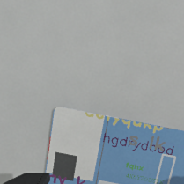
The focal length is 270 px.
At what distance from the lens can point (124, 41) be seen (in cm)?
12.7

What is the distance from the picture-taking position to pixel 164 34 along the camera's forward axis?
0.400 feet

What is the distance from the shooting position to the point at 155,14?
0.120 metres

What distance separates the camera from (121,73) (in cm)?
13.1

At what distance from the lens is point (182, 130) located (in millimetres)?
133

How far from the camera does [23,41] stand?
0.136 meters
